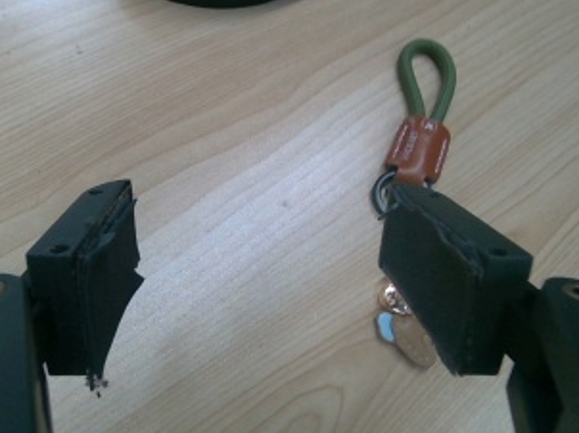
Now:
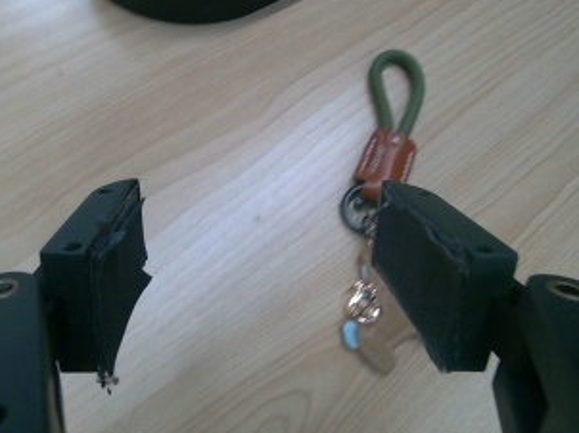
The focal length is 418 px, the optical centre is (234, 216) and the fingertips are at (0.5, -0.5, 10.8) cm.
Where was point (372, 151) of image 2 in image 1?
[404, 138]
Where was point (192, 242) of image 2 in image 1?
[215, 225]
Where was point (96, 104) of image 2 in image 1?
[116, 82]
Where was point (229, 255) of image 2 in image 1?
[255, 240]
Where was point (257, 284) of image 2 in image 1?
[286, 271]
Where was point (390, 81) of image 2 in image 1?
[419, 70]
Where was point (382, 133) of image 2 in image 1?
[414, 119]
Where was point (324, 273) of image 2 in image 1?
[357, 260]
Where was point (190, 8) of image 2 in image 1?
out of view
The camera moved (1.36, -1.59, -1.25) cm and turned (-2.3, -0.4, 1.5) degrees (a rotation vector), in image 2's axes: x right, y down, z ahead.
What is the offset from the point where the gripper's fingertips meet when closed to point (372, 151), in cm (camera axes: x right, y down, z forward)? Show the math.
Match in image 1: (404, 138)
Lens distortion: small
Corrected for the turn = (404, 138) rotated by (2.3, 0.4, -1.5) degrees = (407, 116)
Parallax in x = 407 − 372 = 35 px
Pixels from centre = 407 − 234 = 173 px
Depth = (focal length × move right − pixels from centre × move ahead) ÷ parallax = (418 × 1.36 − 173 × (-1.25)) ÷ 35 = (568.48 − (-216.25)) ÷ 35 = 784.73 ÷ 35 = 22.4 cm
Right of the camera = (x − centre x) × depth ÷ focal length = (372 − 234) × 22.4 ÷ 418 = 7.4 cm
Down from the camera = (y − centre y) × depth ÷ focal length = (151 − 216) × 22.4 ÷ 418 = -3.5 cm
From the fingertips = (right, down, depth) − fingertips = (7.4, -3.5, 22.4) − (0.5, -0.5, 10.8) = (6.9, -3.0, 11.6) cm
Would closing now pinch that exact spot? no
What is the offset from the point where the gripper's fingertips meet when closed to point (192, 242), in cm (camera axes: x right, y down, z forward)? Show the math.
Match in image 1: (215, 225)
Lens distortion: small
Corrected for the turn = (215, 225) rotated by (2.3, 0.4, -1.5) degrees = (218, 209)
Parallax in y = 209 − 242 = -33 px
Pixels from centre = 209 − 216 = -7 px
Depth = (focal length × move down − pixels from centre × move ahead) ÷ parallax = (418 × (-1.59) − (-7) × (-1.25)) ÷ (-33) = (-664.62 − 8.75) ÷ (-33) = -673.37 ÷ (-33) = 20.4 cm
Right of the camera = (x − centre x) × depth ÷ focal length = (192 − 234) × 20.4 ÷ 418 = -2.0 cm
Down from the camera = (y − centre y) × depth ÷ focal length = (242 − 216) × 20.4 ÷ 418 = 1.3 cm
From the fingertips = (right, down, depth) − fingertips = (-2.0, 1.3, 20.4) − (0.5, -0.5, 10.8) = (-2.5, 1.8, 9.6) cm
Would closing now pinch that exact spot? no
